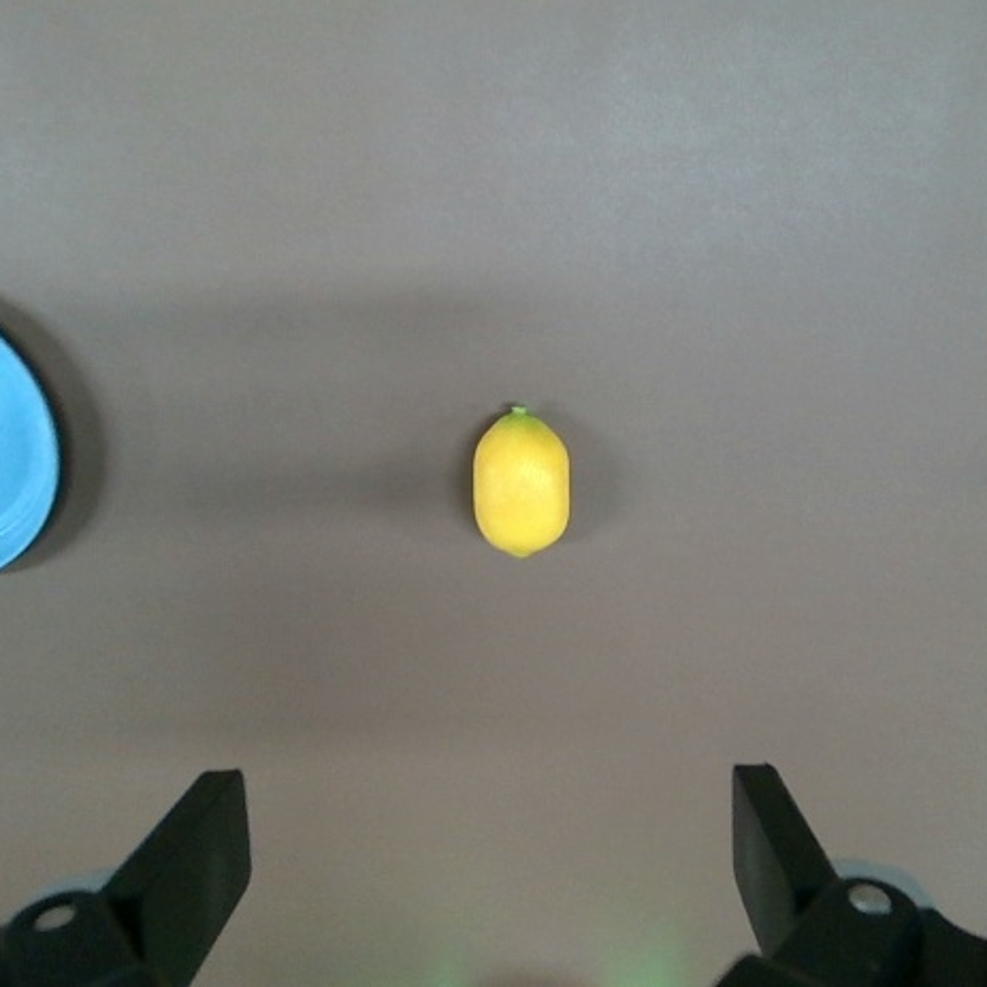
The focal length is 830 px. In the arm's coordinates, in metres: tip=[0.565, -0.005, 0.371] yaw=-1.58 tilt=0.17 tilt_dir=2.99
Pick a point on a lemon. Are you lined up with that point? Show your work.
Lemon: pixel (521, 455)
Spot straight below the gripper: (538, 404)
Gap right in the image: about -0.010 m
Gap up in the image: about -0.020 m
Image right, in the arm's axes = (cos(yaw), sin(yaw)) = (cos(-1.58), sin(-1.58)) = (-0.009, -1.000)
Image up, in the arm's axes = (-sin(yaw), cos(yaw)) = (1.000, -0.009)
Move = gap right * image right + gap up * image up = -0.010 * (-0.009, -1.000) + (-0.020) * (1.000, -0.009) = (-0.020, 0.010) m
New position = tip + move = (0.565, -0.005) + (-0.020, 0.010) = (0.545, 0.005) m
Distance to move = sqrt((-0.020)^2 + 0.010^2) = 0.022 m
Lined up (within 0.02 m)? 0.022 >= 0.02, so no
